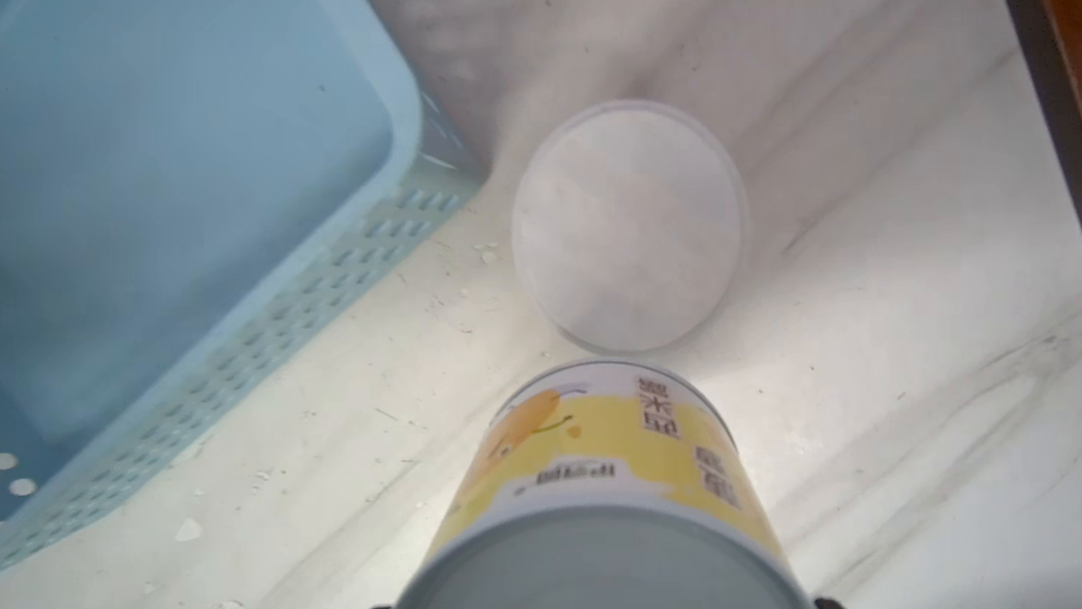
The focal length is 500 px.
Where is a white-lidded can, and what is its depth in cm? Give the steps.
Location: (627, 229)
Endpoints: (543, 312), (716, 139)
Size in the image = √((716 - 543)² + (312 - 139)²) = 245 px
True size ≈ 6.4 cm
Depth = focal length × true size / size in the image = 500 × 6.4 / 245 = 13.1 cm
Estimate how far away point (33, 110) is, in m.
0.23
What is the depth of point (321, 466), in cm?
24.7
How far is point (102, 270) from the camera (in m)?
0.24
